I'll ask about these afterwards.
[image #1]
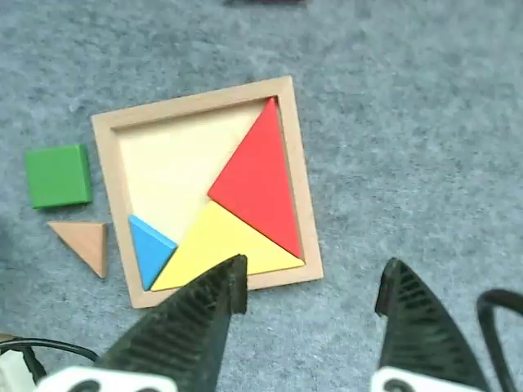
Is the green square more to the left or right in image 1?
left
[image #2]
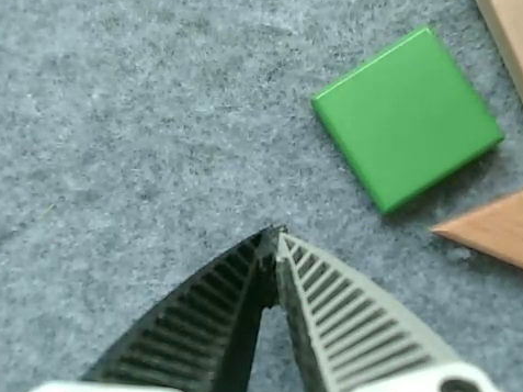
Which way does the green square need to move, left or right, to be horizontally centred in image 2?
left
